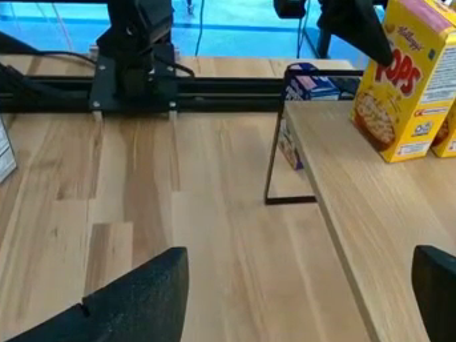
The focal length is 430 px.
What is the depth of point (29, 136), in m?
0.58
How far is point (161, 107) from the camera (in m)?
0.64
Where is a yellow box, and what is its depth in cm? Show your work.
Location: (408, 89)
Edges: (374, 145), (444, 6)
Span in the image = √((444 − 374)² + (145 − 6)²) = 156 px
Physical span ≈ 12.7 cm
Depth = focal length × physical span / span in the image = 430 × 12.7 / 156 = 35.0 cm
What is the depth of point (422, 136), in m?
0.37
